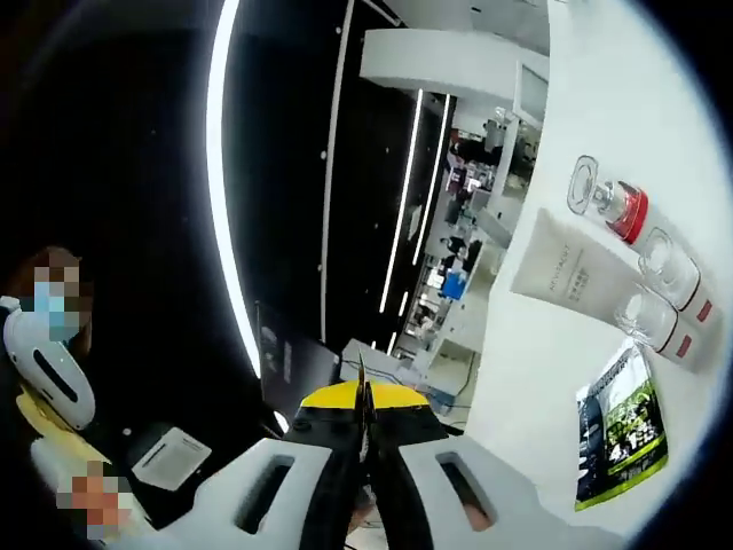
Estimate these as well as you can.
[request] Camera-wise, pixel (196, 156) or the white tube seen at (562, 273), which is closer?
[reply] the white tube seen at (562, 273)
[request] Of the two, pixel (469, 114) and pixel (333, 94), which one is farther back?
[reply] pixel (469, 114)
[request] Report the depth value at pixel (459, 352).
[reply] 3.68 m
[request] Tell me if pixel (438, 275) is beyond 3 m from the camera.
[reply] yes
[request] What's the camera's distance to pixel (276, 421)?
[reply] 3.52 m
[request] What's the depth of pixel (528, 433) in this frame?
[reply] 0.26 m
[request] Checking: how far is the white tube seen at (562, 273) from pixel (438, 275)?
[reply] 5.41 m
